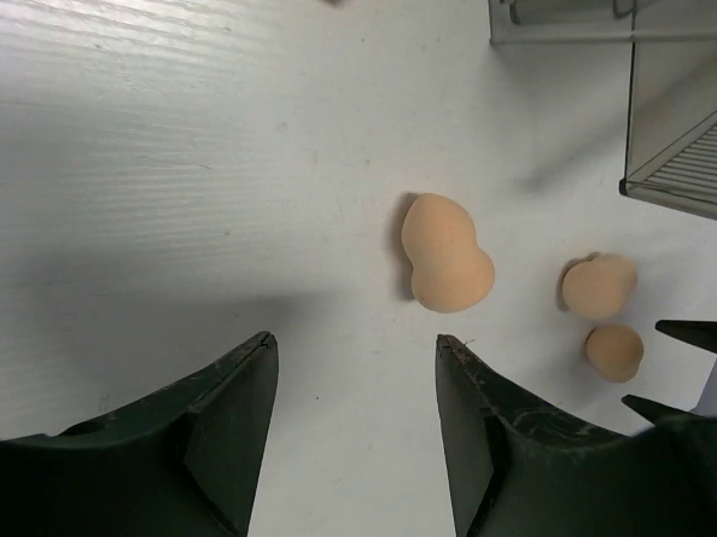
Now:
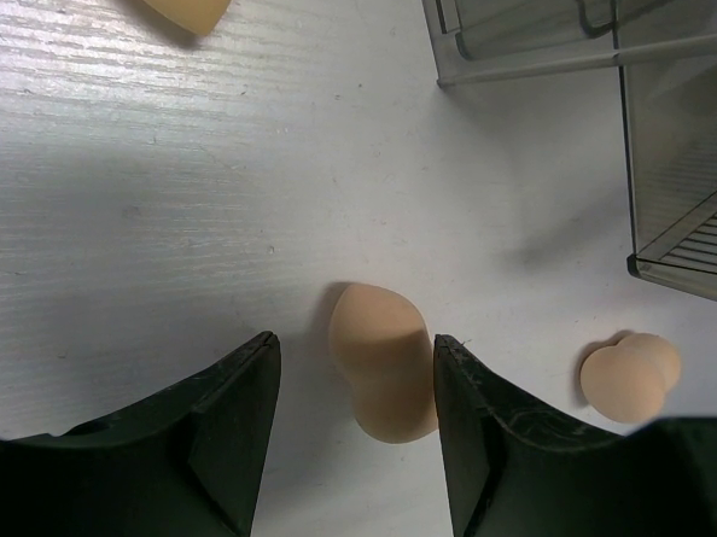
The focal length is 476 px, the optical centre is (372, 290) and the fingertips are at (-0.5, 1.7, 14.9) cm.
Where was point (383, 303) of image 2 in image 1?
[446, 209]
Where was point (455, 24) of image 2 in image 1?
out of view
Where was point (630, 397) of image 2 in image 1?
[599, 303]
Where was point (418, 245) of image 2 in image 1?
[463, 168]
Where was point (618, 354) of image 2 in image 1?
[592, 268]
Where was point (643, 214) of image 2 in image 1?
[635, 147]
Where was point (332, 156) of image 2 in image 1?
[414, 93]
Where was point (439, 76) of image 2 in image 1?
[492, 36]
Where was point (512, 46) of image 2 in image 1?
[555, 18]
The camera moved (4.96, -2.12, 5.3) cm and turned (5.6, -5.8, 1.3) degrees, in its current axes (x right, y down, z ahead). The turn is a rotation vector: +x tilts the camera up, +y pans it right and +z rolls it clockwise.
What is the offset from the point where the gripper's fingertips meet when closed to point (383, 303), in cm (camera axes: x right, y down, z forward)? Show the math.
In image 1: (446, 209)
Lens distortion: small
Corrected for the turn = (446, 209) rotated by (-5.6, 5.8, -1.3) degrees = (494, 253)
Disparity in x = 494 − 383 = 111 px
Pixels from centre = 494 − 372 = 122 px
Depth = (focal length × move right − pixels from centre × move ahead) / disparity = (476 × 4.96 − 122 × 5.3) / 111 = (2360.96 − 646.6) / 111 = 1714.36 / 111 = 15.4 cm
Right of the camera = (x − centre x) × depth / focal length = (383 − 372) × 15.4 / 476 = 0.4 cm
Down from the camera = (y − centre y) × depth / focal length = (303 − 290) × 15.4 / 476 = 0.4 cm
Offset = (right, down, depth) − fingertips = (0.4, 0.4, 15.4) − (-0.5, 1.7, 14.9) = (0.9, -1.3, 0.5) cm
Would the fingertips close on that exact spot? maybe
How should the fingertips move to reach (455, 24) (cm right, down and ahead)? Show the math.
In image 1: out of view, so can't triangulate
Estimated depth ≈ 14.6 cm
Right of the camera ≈ 2.6 cm
Down from the camera ≈ -8.3 cm
Offset = (right, down, depth) − fingertips = (2.6, -8.3, 14.6) − (-0.5, 1.7, 14.9) = (3.1, -10.0, -0.3) cm
Would the fingertips close on that exact spot? no
